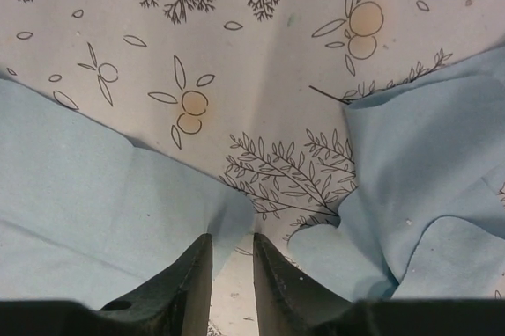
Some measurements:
Input: Estimate depth: the light blue cloth at <431, 138>.
[A] 20 centimeters
[B] 11 centimeters
[C] 4 centimeters
[D] 7 centimeters
Output: B
Input: Is the target, the light blue cloth at <431, 138>, left or right of where the fingers are?
[A] right
[B] left
Output: A
